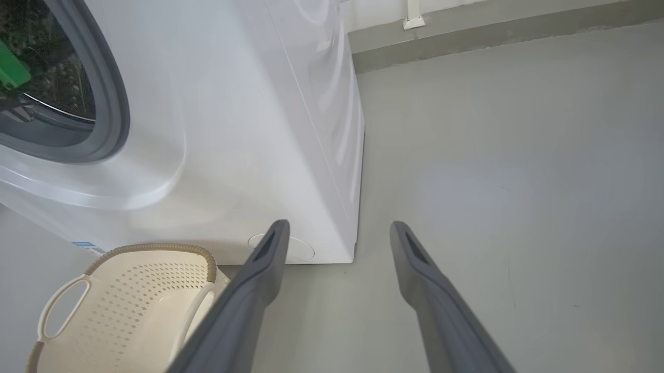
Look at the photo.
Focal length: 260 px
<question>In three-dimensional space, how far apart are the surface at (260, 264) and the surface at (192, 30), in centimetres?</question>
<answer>The surface at (260, 264) and the surface at (192, 30) sit about 17.2 cm from each other.</answer>
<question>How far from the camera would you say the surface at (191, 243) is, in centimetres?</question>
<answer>The surface at (191, 243) appears at a camera distance of 42.3 cm.</answer>
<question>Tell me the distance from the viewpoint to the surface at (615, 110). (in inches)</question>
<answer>The depth of the surface at (615, 110) is 19.8 in.</answer>
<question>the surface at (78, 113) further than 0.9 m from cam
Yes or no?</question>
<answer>No</answer>
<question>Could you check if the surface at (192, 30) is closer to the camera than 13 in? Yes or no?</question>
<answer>Yes</answer>
